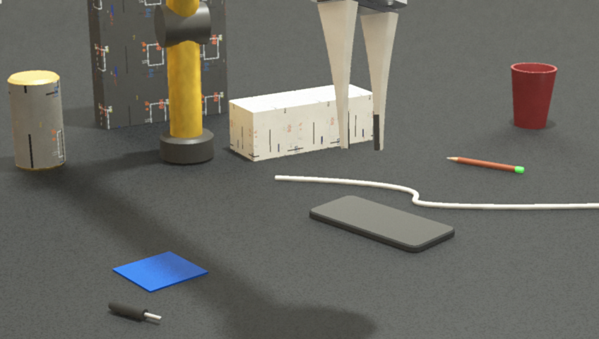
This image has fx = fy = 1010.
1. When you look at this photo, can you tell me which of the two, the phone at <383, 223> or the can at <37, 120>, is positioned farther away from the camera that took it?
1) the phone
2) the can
2)
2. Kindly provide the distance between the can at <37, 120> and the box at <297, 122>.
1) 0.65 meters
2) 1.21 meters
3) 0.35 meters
3)
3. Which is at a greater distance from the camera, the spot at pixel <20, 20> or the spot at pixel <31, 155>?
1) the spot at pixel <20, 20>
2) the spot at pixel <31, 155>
1)
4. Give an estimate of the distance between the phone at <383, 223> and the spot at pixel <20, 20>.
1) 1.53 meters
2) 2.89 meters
1)
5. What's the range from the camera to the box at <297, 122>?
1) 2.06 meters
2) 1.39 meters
2)
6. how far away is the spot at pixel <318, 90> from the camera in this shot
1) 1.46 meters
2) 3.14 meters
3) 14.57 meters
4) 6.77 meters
1)
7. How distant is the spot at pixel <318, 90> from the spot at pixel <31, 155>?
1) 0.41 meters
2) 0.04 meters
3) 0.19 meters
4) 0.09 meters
1)
